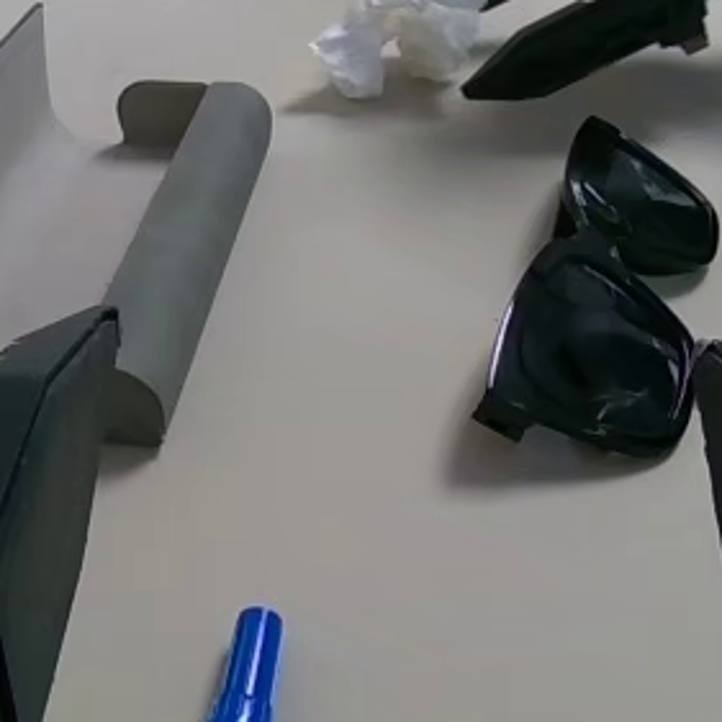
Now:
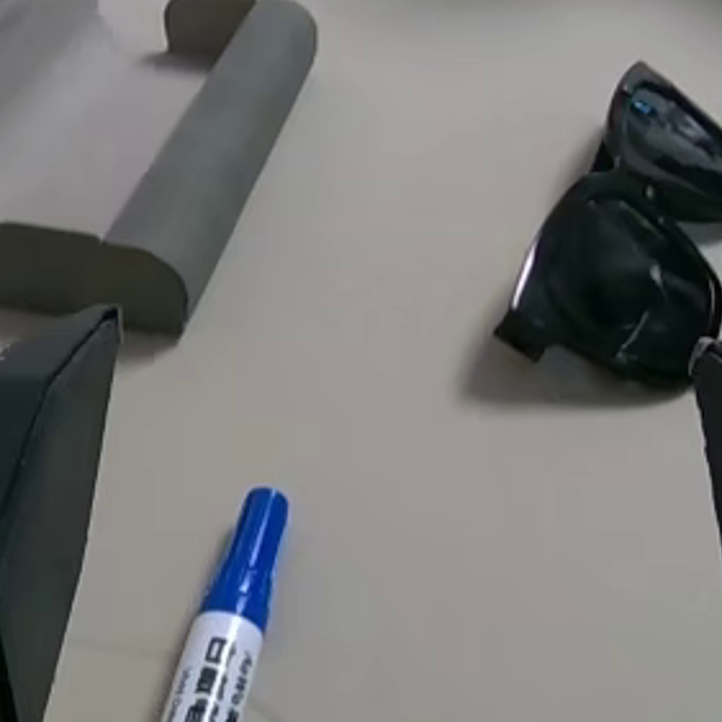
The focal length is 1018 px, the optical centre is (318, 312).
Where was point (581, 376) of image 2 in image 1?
[563, 452]
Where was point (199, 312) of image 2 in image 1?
[175, 421]
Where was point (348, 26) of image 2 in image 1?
[300, 105]
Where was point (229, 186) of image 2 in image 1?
[195, 286]
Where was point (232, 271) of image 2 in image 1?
[205, 372]
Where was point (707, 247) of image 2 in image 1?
[675, 302]
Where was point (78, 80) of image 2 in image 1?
[36, 184]
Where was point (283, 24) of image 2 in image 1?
[236, 109]
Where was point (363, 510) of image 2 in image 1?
[356, 617]
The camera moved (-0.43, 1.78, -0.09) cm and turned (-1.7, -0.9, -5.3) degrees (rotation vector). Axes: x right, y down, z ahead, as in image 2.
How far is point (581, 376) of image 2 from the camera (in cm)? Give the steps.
In image 1: (563, 452)
Lens distortion: small
With the camera's turn undone = (563, 452) rotated by (1.7, 0.9, 5.3) degrees = (566, 445)
Parallax in y = 445 − 376 = 69 px
Pixels from centre = 445 − 312 = 133 px
Depth = (focal length × move down − pixels from centre × move ahead) ÷ parallax = (1018 × 1.78 − 133 × (-0.09)) ÷ 69 = (1812.04 − (-11.97)) ÷ 69 = 1824.01 ÷ 69 = 26.4 cm
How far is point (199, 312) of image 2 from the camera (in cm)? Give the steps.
In image 1: (175, 421)
Lens distortion: small
With the camera's turn undone = (175, 421) rotated by (1.7, 0.9, 5.3) degrees = (184, 378)
Parallax in y = 378 − 312 = 66 px
Pixels from centre = 378 − 312 = 66 px
Depth = (focal length × move down − pixels from centre × move ahead) ÷ parallax = (1018 × 1.78 − 66 × (-0.09)) ÷ 66 = (1812.04 − (-5.94)) ÷ 66 = 1817.98 ÷ 66 = 27.5 cm
